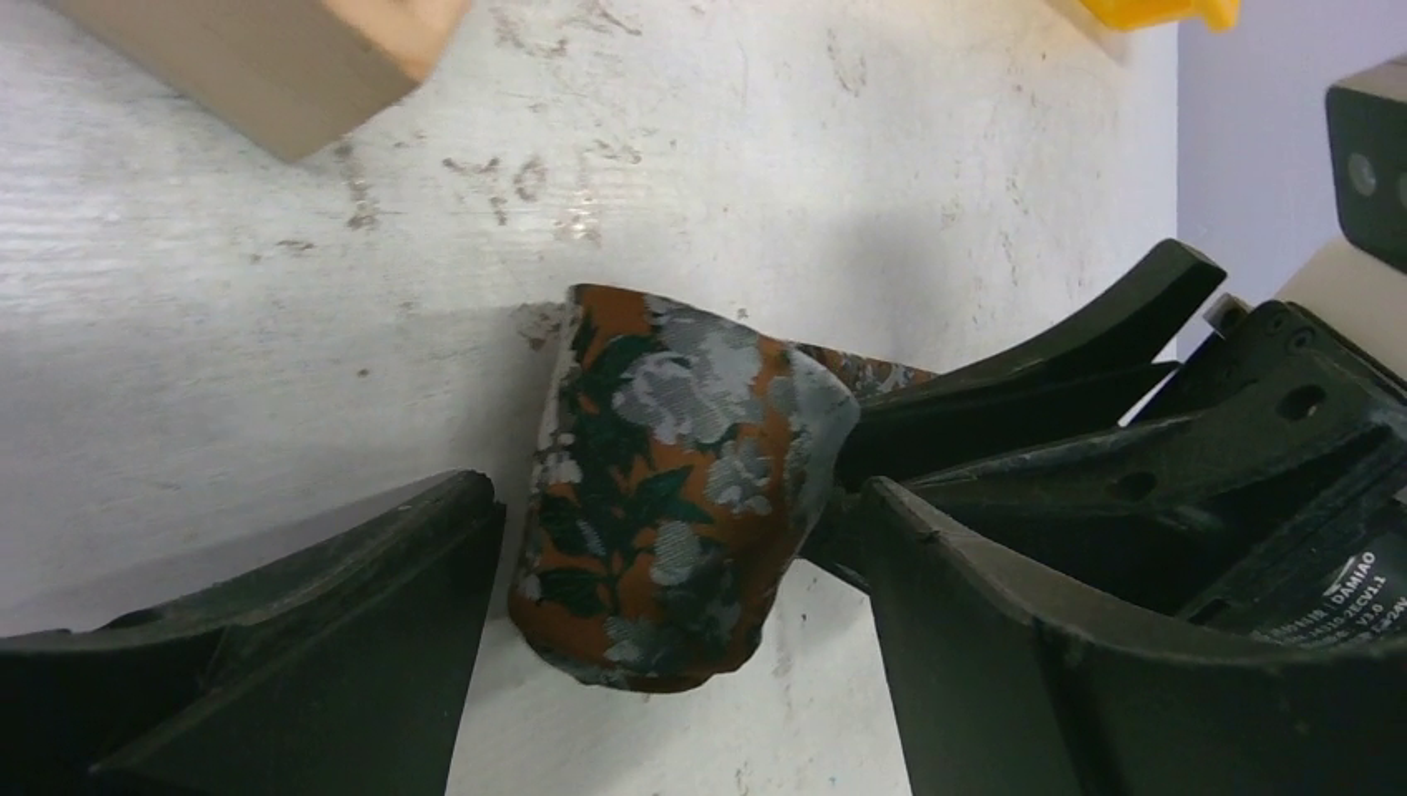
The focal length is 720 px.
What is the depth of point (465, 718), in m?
0.154
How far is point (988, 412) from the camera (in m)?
0.206
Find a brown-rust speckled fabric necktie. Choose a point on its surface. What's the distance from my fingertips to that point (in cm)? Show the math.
Where the fingertips would meet: pixel (674, 488), depth ~ 14.9 cm
Brown-rust speckled fabric necktie: pixel (701, 415), depth ~ 12.1 cm
Forward = object depth - fingertip depth = 12.1 - 14.9 = -2.8 cm
Right of the fingertips ~ 0.5 cm
Down from the fingertips ~ -1.5 cm
Total distance = sqrt(forward**2 + right**2 + down**2) = sqrt((-2.8)**2 + 0.5**2 + (-1.5)**2) = 3.2 cm
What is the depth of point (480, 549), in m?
0.139
